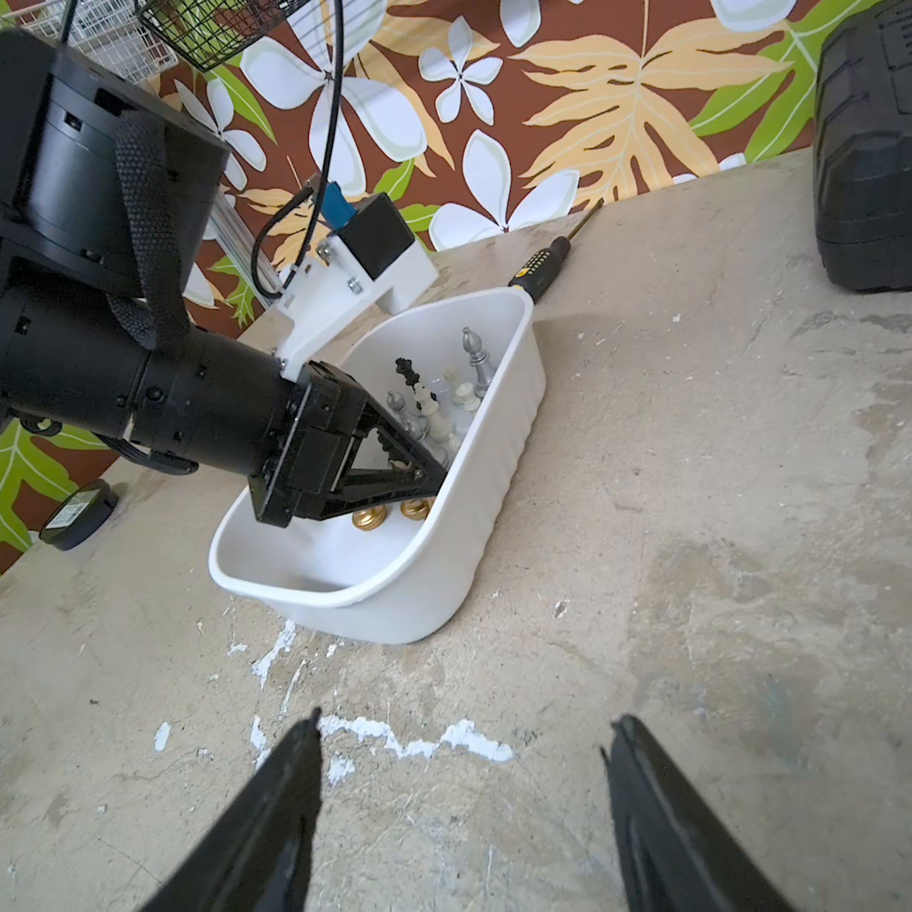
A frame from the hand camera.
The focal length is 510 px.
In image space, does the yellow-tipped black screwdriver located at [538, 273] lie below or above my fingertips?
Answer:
Above
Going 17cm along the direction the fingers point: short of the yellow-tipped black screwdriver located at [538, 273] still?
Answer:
Yes
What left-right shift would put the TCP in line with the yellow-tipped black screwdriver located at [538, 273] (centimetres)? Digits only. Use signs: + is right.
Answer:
6.5
